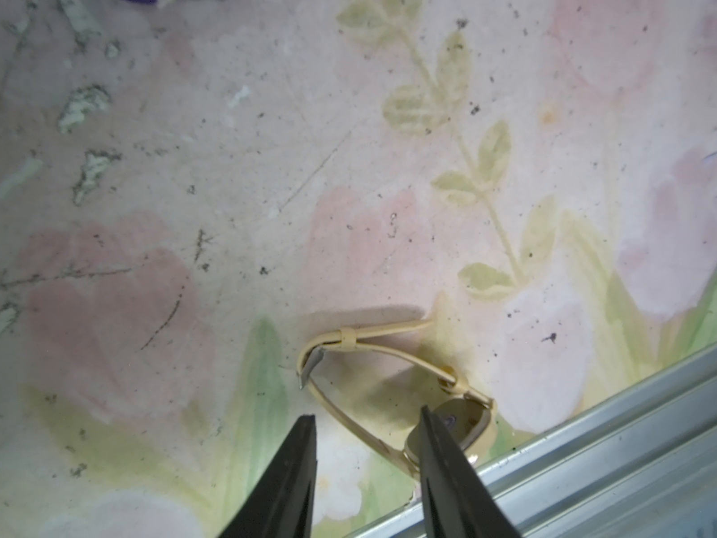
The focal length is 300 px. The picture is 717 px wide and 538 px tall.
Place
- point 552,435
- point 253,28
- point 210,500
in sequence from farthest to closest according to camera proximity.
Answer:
point 552,435
point 210,500
point 253,28

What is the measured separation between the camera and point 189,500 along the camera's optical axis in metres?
0.127

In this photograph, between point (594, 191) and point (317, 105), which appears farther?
point (594, 191)

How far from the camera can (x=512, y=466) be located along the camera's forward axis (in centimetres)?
15.0

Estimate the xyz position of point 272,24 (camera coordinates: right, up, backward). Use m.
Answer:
(-0.029, 0.077, -0.100)

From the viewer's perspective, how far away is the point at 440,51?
10.9 centimetres

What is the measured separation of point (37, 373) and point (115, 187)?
0.223 ft

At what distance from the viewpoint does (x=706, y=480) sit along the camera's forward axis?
168mm

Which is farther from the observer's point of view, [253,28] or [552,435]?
[552,435]

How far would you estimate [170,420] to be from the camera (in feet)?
0.395

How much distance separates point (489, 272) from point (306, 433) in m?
0.093

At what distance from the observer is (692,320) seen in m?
0.151

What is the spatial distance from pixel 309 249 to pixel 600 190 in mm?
129

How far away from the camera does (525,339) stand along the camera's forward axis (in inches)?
5.42

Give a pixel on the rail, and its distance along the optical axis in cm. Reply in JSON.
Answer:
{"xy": [643, 442], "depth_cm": 15.9}

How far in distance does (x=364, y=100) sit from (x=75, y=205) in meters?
0.103

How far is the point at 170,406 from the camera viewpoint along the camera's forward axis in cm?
11.9

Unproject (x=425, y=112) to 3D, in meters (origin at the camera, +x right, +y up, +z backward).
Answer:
(0.026, 0.056, -0.113)
